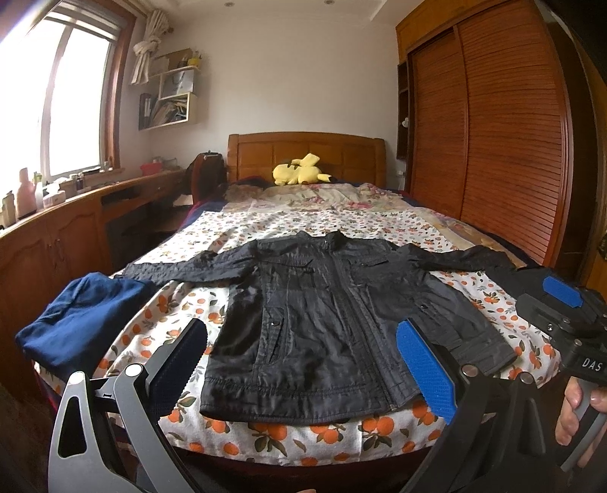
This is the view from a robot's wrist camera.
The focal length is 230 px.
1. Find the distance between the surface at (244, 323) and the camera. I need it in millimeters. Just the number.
415
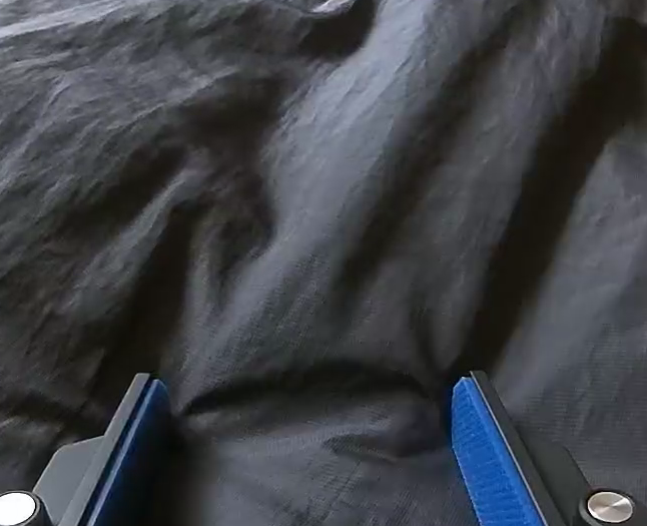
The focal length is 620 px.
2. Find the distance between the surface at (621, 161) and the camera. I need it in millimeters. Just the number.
156
